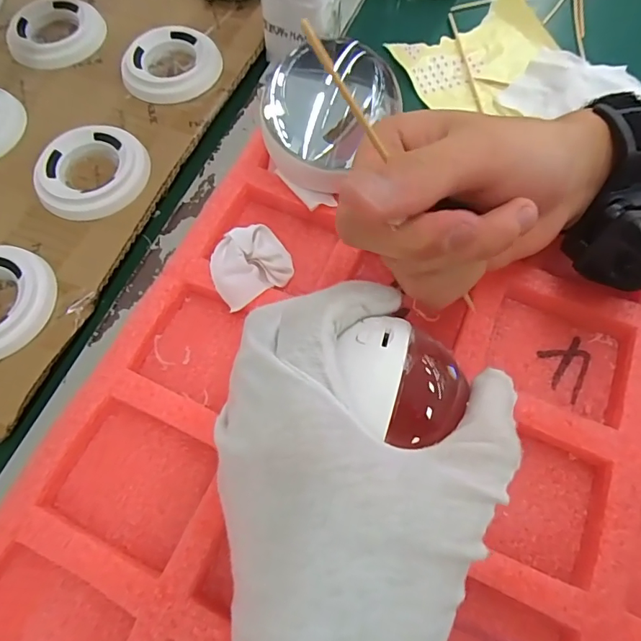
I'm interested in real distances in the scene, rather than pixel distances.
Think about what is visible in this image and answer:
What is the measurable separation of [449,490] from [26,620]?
0.182 meters

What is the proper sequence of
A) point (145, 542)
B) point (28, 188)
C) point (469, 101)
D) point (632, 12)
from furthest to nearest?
point (632, 12), point (469, 101), point (28, 188), point (145, 542)

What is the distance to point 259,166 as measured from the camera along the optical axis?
0.889 ft

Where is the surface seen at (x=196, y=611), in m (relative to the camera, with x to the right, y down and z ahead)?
(-0.049, 0.115, 0.178)

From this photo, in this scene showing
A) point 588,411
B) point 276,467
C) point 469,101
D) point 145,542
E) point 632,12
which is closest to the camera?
point 276,467

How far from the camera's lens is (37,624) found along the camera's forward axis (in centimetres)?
18.6

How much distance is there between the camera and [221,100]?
326 millimetres

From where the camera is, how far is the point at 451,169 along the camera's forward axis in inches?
5.82

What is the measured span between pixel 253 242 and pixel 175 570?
0.516 feet

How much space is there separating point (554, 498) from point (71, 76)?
41.3cm

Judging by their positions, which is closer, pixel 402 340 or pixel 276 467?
pixel 276 467

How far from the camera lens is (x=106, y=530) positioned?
0.666 ft

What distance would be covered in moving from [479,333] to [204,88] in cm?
25.9

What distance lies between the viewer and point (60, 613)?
189 millimetres

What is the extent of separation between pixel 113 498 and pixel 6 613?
0.056 metres

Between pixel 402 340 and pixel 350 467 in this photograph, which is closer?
pixel 350 467

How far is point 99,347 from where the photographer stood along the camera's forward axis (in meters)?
0.255

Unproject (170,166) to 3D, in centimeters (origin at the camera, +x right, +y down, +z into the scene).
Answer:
(-10.1, -10.3, 30.3)

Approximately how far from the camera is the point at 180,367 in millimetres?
232

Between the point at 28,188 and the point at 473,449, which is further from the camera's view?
the point at 28,188

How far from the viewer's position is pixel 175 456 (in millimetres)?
215

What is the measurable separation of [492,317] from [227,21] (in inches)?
12.40

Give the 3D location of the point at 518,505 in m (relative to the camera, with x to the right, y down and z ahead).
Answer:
(0.091, 0.085, 0.207)
